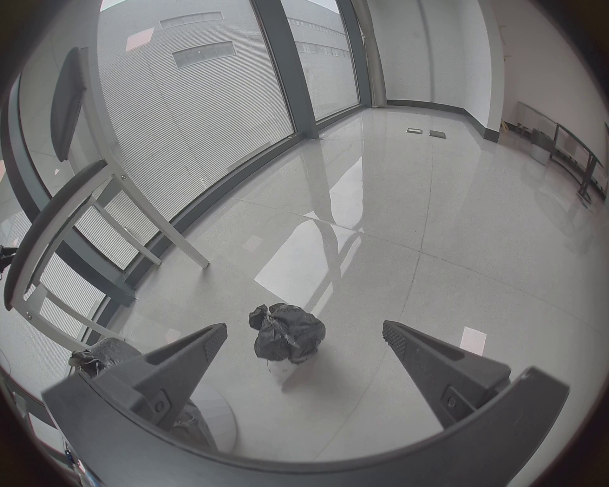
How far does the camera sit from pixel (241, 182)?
34.1 inches

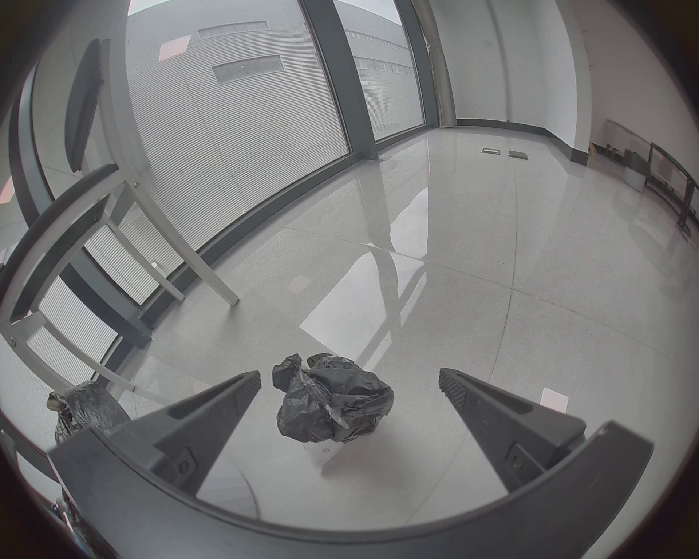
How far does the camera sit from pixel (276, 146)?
30.5 inches

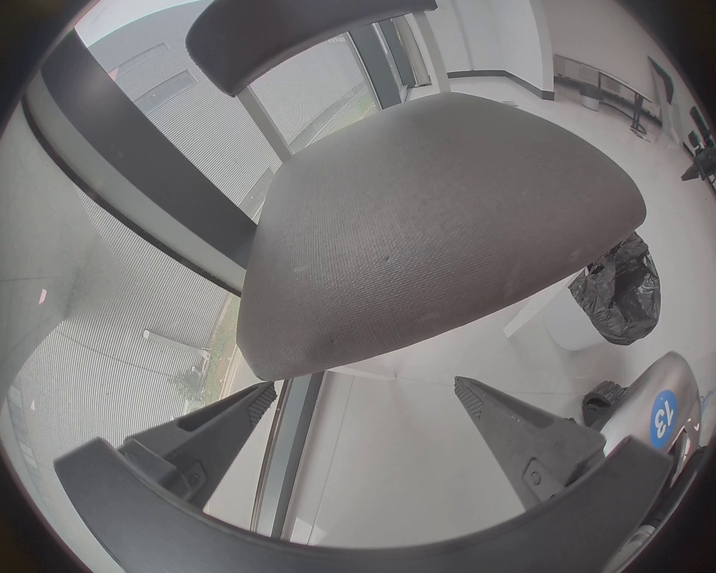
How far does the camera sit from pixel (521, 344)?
15.4 inches

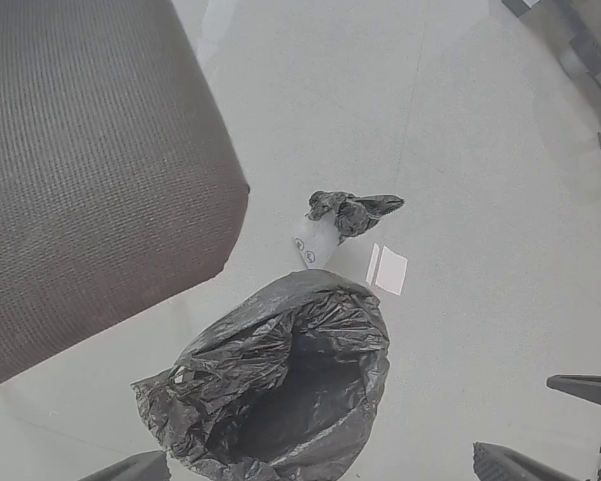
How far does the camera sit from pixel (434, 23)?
40.1 inches

